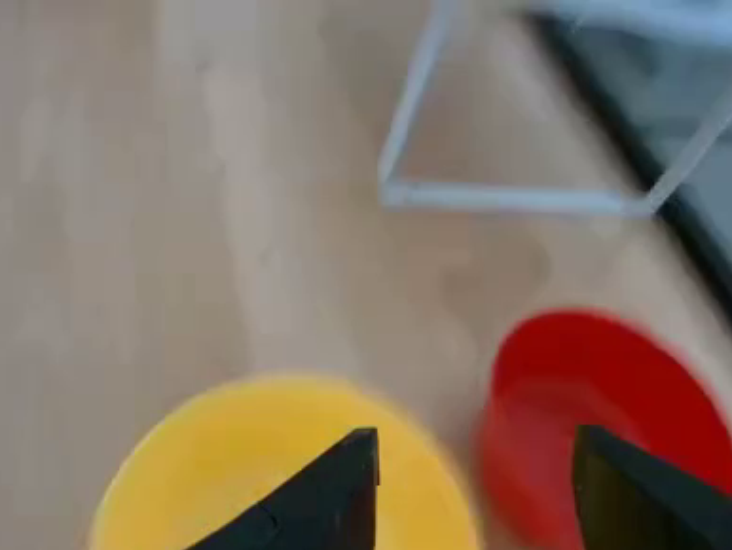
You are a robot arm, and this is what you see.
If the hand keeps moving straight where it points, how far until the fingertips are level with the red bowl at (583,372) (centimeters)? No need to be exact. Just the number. 19
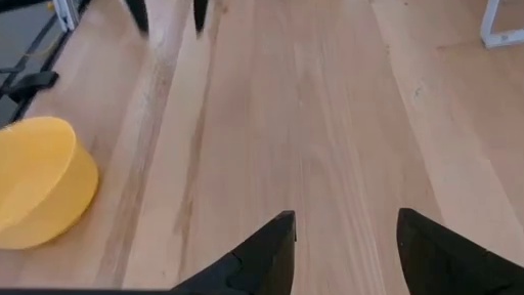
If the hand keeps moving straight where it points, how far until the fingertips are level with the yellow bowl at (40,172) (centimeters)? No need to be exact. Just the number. 20
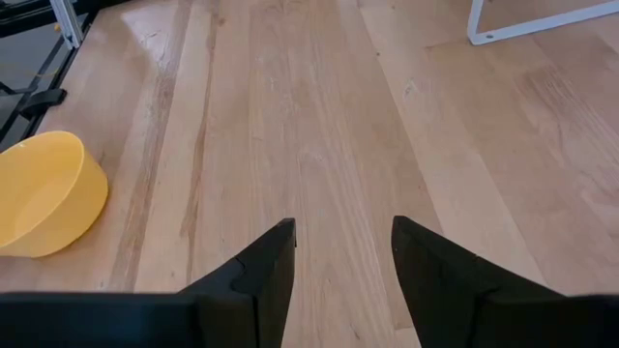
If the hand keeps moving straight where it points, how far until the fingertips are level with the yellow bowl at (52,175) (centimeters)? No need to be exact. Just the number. 20
